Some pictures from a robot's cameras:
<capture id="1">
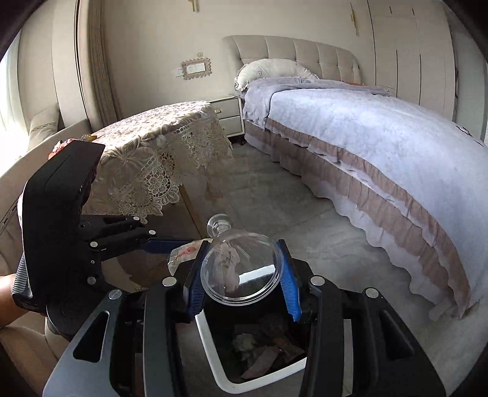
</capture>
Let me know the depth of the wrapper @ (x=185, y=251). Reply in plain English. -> The camera is 139mm from the wrapper @ (x=185, y=251).
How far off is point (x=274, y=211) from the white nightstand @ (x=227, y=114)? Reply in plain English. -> I get 973mm.
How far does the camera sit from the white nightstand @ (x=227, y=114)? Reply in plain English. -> I'd estimate 1432mm.
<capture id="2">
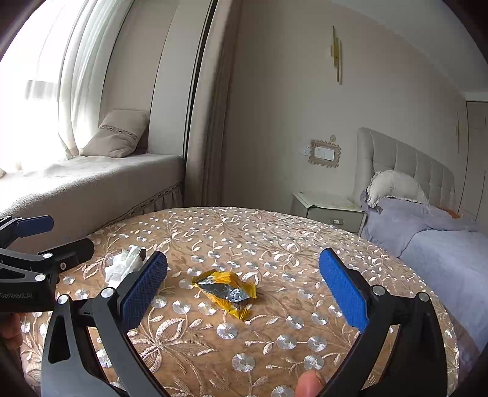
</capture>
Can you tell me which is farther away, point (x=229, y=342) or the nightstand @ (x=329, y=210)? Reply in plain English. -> The nightstand @ (x=329, y=210).
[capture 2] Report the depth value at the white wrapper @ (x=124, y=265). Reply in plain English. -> Roughly 201mm.
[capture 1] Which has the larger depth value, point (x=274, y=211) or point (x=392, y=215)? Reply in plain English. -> Point (x=274, y=211) is more distant.
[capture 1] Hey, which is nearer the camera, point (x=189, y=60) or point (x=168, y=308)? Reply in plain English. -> Going with point (x=168, y=308).
